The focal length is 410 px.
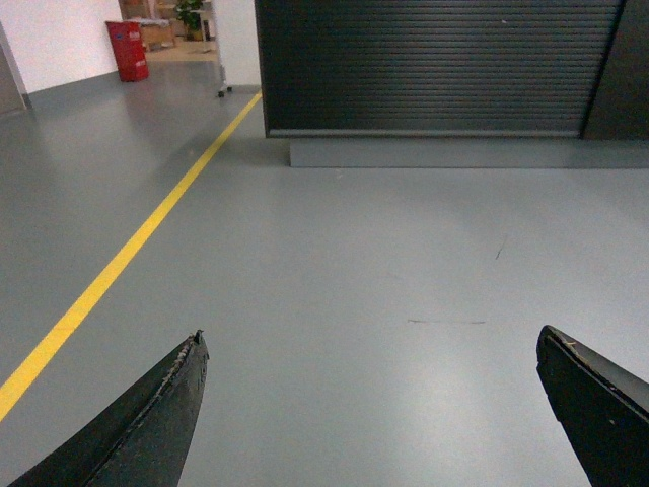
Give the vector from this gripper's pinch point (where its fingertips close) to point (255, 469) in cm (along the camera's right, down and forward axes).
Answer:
(-14.3, 34.3, 57.1)

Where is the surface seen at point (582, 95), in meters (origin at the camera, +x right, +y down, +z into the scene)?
(1.000, -0.628, 1.635)

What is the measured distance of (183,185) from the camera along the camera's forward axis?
1682 mm

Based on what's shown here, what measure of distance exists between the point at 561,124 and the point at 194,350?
195.2 centimetres

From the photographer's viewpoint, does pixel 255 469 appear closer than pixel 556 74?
Yes

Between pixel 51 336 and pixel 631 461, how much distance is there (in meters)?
1.125

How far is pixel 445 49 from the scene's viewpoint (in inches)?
61.29

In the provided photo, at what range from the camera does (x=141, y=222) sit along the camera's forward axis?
139.0 cm

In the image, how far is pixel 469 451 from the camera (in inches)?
27.46

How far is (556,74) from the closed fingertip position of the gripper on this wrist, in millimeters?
1873

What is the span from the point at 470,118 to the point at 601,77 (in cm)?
51.9

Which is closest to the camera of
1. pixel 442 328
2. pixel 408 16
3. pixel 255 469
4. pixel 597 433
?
pixel 597 433

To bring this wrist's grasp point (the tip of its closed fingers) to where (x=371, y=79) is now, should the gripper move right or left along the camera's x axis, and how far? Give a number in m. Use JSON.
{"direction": "right", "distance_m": 0.135}

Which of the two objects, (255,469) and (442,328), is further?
(442,328)

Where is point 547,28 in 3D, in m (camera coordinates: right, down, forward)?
(0.795, -0.836, 1.518)

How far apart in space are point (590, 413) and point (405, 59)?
5.583 ft

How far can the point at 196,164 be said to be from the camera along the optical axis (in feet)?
6.211

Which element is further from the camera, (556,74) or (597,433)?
(556,74)

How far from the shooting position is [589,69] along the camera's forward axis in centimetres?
158.5

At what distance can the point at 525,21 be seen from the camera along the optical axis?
4.945ft

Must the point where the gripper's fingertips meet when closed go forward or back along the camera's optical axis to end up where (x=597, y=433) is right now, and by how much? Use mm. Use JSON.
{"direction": "back", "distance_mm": 21}

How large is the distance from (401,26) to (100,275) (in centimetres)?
134.3

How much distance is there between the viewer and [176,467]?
0.086 meters

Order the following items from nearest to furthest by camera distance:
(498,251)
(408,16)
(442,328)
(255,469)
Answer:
(255,469) < (442,328) < (498,251) < (408,16)

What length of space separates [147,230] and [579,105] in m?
1.735

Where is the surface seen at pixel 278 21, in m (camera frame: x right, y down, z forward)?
(-0.216, -0.866, 1.525)

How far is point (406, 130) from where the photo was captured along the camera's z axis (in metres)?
1.712
